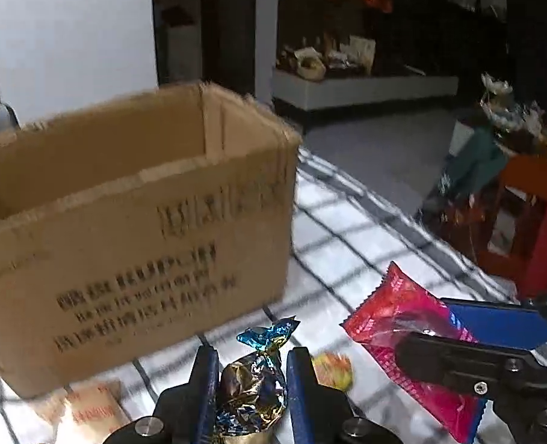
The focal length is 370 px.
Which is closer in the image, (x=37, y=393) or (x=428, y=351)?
(x=428, y=351)

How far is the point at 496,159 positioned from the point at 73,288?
561 mm

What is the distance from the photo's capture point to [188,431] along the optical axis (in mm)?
72

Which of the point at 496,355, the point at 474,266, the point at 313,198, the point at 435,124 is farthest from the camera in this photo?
the point at 435,124

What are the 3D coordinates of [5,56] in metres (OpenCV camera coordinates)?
(-0.874, -0.592, 0.911)

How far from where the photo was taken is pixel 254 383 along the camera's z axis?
0.114 metres

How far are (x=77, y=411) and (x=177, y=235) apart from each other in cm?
12.5

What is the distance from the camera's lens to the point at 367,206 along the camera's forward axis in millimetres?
436

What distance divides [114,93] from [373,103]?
7.119 ft

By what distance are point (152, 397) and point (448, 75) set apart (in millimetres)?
3641

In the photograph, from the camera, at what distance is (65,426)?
0.169 m

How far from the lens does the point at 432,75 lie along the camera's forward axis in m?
2.890

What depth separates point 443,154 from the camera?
2.357 meters

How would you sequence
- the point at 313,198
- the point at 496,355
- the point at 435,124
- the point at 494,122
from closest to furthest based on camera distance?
the point at 496,355 → the point at 313,198 → the point at 494,122 → the point at 435,124

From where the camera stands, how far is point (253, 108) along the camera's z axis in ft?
0.863

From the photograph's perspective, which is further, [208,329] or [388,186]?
[388,186]

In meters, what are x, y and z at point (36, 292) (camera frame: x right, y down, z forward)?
(-0.130, 0.036, 0.170)

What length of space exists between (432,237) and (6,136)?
0.433 meters

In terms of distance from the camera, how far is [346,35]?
98.13 inches

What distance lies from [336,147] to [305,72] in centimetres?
51.7

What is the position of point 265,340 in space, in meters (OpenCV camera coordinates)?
(-0.003, 0.041, 0.125)

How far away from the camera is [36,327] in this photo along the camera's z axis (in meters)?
0.181

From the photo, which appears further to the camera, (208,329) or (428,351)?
(208,329)
